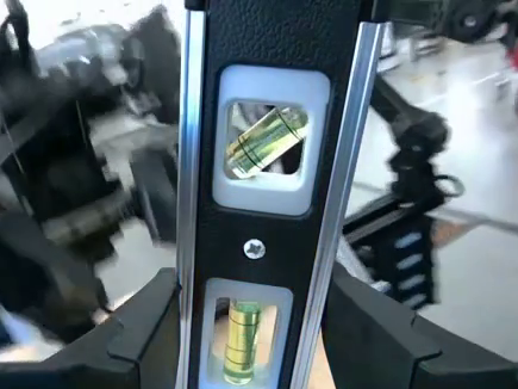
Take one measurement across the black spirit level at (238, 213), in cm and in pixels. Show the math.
True span: about 3.8 cm
Edge pixels: (178, 211), (342, 217)
Apparent span = sqrt((342 - 178)^2 + (217 - 211)^2) = 164 px
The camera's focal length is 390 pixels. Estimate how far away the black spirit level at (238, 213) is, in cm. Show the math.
Distance from the camera = focal length * true span / apparent span = 390 * 3.8 / 164 = 9.0 cm
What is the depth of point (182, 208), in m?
0.091
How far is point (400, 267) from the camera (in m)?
0.652
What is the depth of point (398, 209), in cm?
66.6
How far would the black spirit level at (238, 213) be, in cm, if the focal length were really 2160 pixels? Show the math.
Distance from the camera = focal length * true span / apparent span = 2160 * 3.8 / 164 = 50.0 cm
